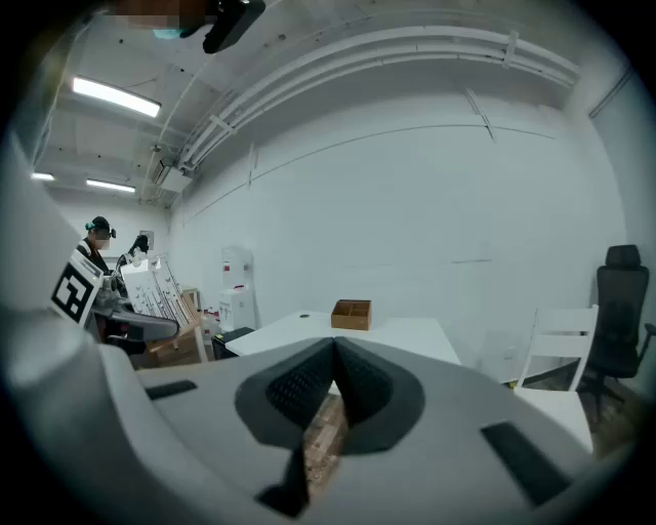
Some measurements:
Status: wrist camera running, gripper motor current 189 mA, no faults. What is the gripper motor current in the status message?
189 mA
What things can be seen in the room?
Tables, a brown box, chairs, ceiling lights, a person, white equipment
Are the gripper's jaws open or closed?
Slightly open at the front
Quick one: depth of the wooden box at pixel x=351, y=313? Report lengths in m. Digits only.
0.79
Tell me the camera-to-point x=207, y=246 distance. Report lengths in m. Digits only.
2.15
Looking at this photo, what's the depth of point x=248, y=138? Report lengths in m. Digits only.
1.82
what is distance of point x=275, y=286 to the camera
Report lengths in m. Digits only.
1.49
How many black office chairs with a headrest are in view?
One
